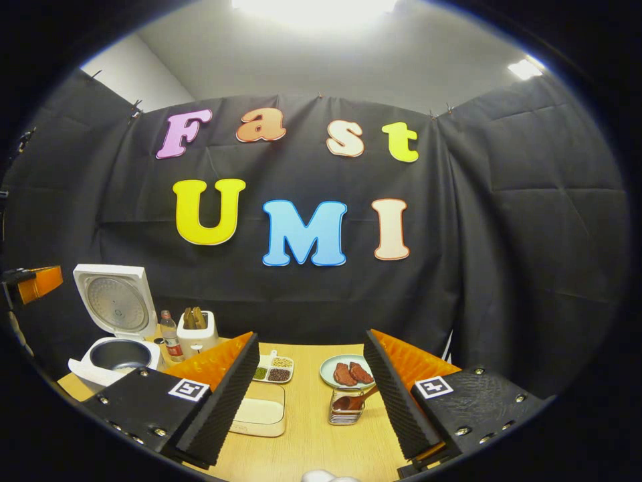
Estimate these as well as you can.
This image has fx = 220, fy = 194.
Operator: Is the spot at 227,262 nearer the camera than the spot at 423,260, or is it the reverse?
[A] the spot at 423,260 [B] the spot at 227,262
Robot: [B] the spot at 227,262
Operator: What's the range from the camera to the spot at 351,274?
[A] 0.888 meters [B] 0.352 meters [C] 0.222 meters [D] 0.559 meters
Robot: [A] 0.888 meters
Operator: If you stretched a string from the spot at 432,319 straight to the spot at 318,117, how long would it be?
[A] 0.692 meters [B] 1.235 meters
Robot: [B] 1.235 meters
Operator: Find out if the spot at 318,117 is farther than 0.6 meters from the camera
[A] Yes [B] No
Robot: [A] Yes
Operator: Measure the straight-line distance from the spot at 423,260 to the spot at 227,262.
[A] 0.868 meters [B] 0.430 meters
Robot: [A] 0.868 meters
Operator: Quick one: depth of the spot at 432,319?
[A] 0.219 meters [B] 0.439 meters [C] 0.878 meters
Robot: [C] 0.878 meters
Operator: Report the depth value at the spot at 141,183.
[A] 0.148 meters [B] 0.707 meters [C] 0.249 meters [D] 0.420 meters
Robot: [B] 0.707 meters
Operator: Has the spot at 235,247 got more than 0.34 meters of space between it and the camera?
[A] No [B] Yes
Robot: [B] Yes
